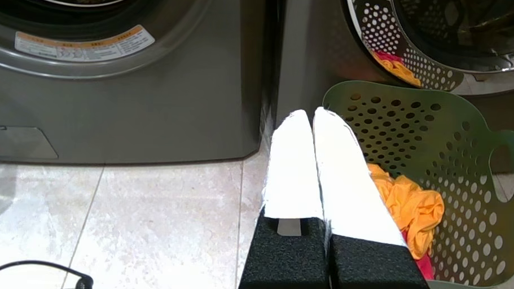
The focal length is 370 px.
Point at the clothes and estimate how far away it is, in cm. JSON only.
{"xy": [412, 208], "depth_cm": 68.1}
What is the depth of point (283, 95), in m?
0.746
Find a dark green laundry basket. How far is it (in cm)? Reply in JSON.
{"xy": [455, 157], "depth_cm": 70.5}
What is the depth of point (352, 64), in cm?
65.3
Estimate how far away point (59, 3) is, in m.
0.682
